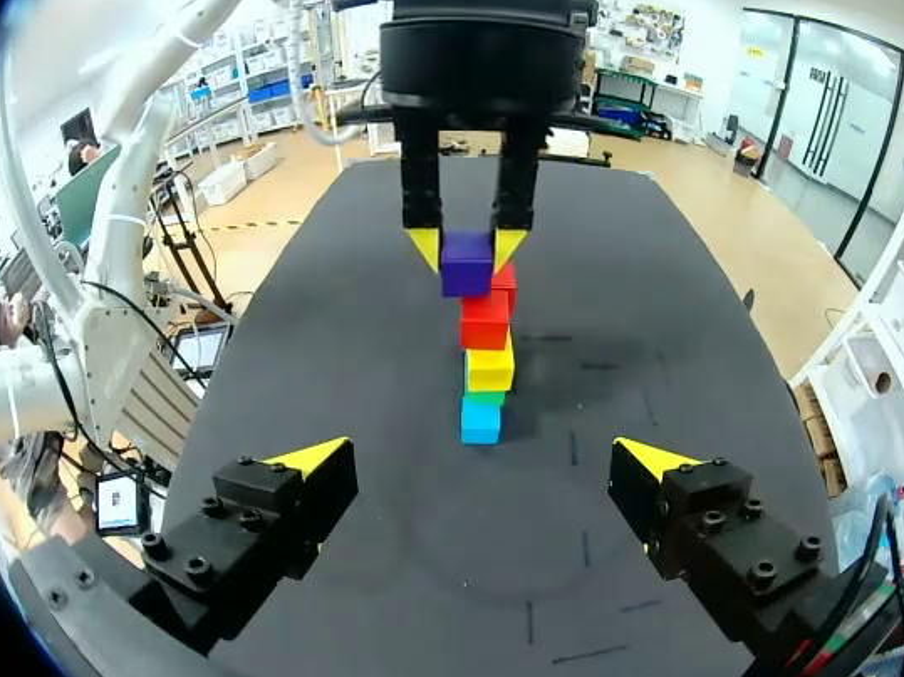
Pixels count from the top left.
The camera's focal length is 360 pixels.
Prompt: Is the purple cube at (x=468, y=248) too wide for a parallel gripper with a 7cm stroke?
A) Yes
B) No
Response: B

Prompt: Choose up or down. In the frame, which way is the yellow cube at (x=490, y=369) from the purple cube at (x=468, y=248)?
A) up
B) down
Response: B

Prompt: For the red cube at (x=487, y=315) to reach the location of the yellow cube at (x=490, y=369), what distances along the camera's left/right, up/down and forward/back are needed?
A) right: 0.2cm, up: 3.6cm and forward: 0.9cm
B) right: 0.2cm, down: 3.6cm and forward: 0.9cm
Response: B

